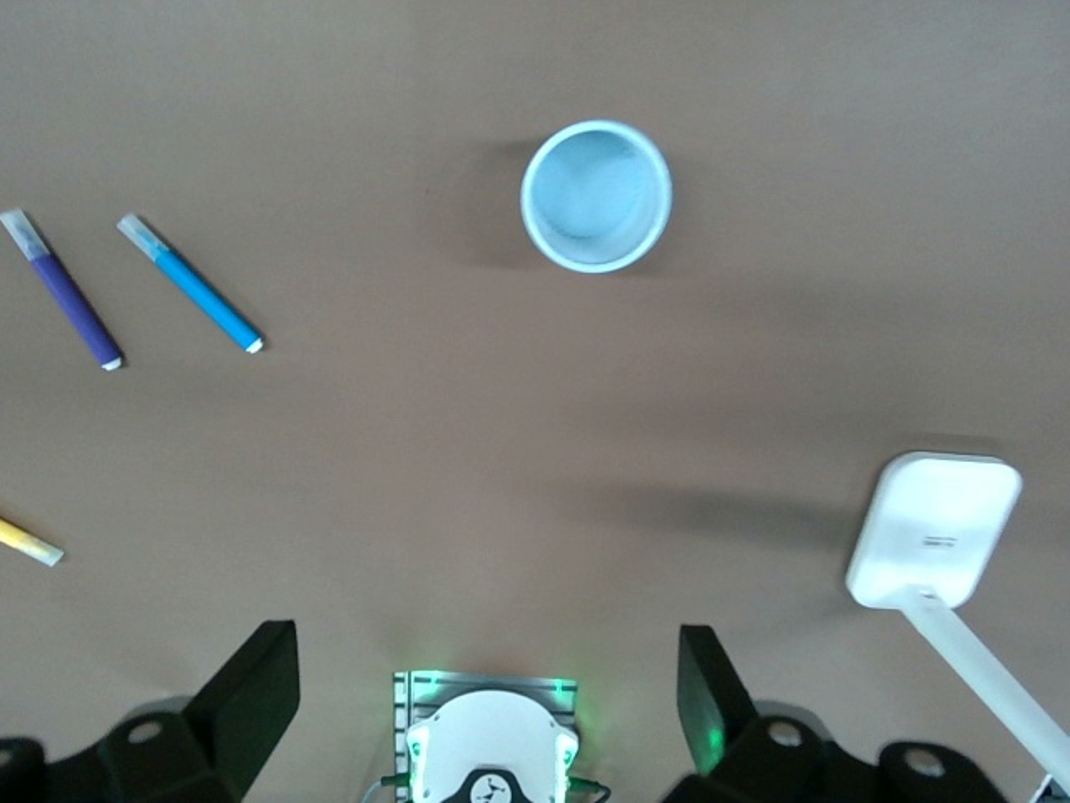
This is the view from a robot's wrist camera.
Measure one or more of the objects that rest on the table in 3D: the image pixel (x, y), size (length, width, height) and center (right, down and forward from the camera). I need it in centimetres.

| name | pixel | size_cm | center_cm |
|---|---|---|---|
| light blue cup | [596, 196] | [9.1, 8.8, 9.2] | [3.9, -14.2, 44.3] |

